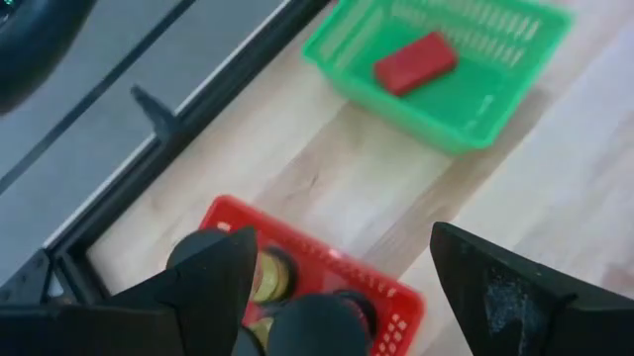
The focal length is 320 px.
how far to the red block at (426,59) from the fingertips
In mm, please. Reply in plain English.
Measured from the fingertips, the red block at (426,59) is 212 millimetres away.

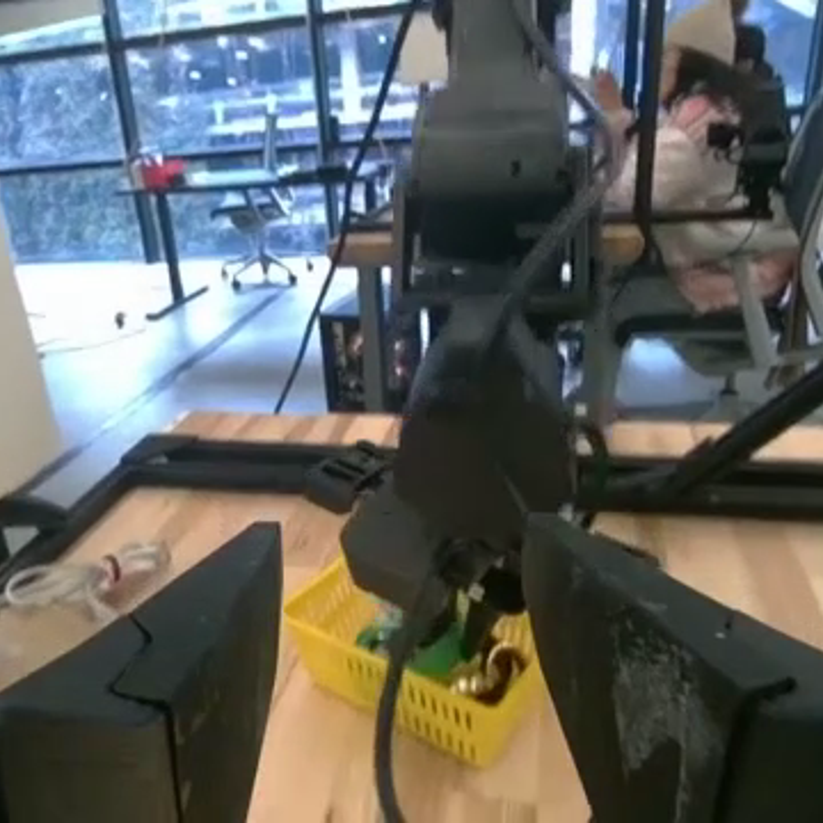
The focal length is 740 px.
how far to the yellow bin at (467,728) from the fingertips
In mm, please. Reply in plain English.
Measured from the fingertips, the yellow bin at (467,728) is 316 millimetres away.

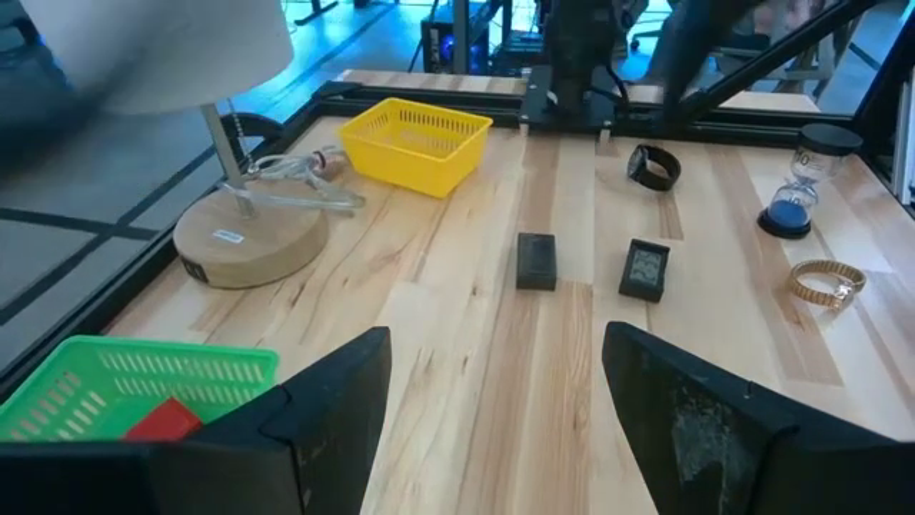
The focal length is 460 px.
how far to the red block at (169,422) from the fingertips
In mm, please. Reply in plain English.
Measured from the fingertips, the red block at (169,422) is 293 millimetres away.

